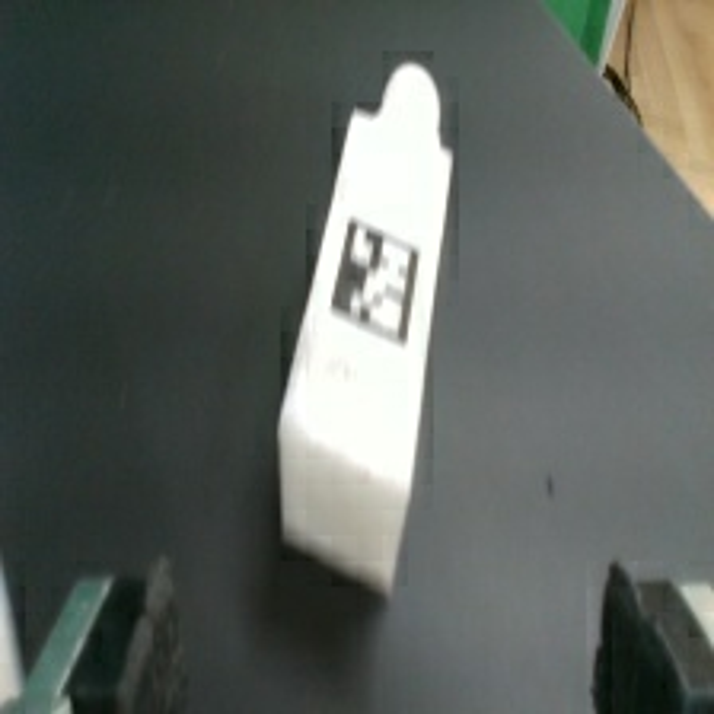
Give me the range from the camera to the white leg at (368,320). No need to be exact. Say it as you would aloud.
one hundred twenty-five millimetres
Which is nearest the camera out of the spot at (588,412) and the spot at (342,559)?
the spot at (342,559)
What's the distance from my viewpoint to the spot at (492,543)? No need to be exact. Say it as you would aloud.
one hundred forty-one millimetres
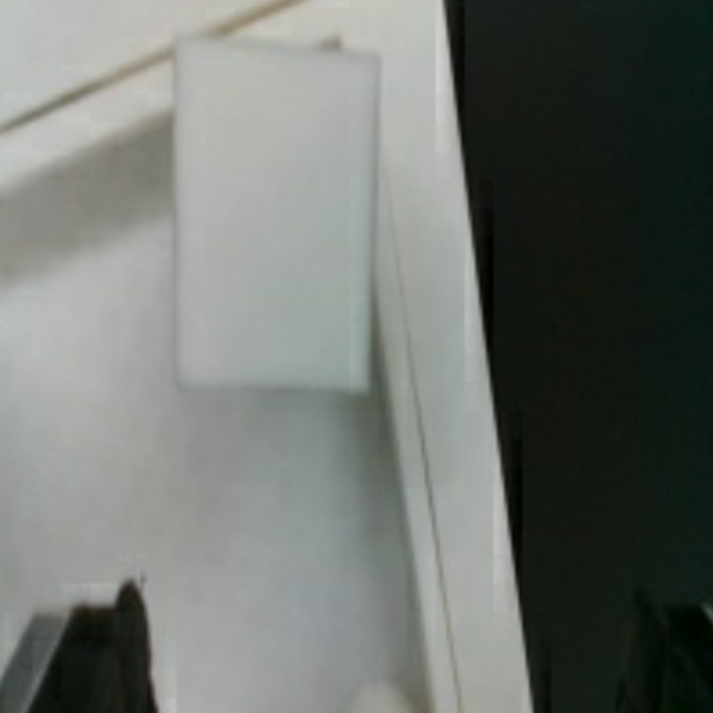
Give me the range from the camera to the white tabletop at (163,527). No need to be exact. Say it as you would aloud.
one hundred eighty-three millimetres
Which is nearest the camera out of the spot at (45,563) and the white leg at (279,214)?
the white leg at (279,214)
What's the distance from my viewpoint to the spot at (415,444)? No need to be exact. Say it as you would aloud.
one hundred sixty millimetres
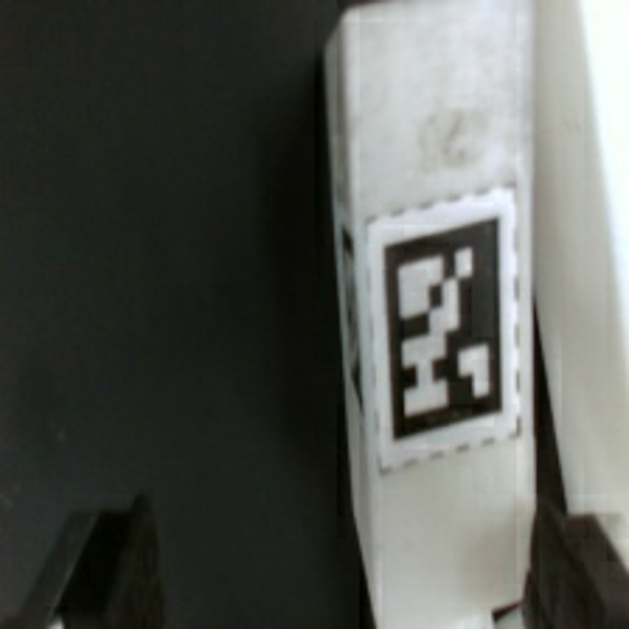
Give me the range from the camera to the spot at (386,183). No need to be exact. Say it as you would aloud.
seventy-four millimetres
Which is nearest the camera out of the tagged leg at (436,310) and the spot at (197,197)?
the tagged leg at (436,310)
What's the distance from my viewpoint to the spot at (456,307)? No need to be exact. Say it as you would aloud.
seventy-eight millimetres
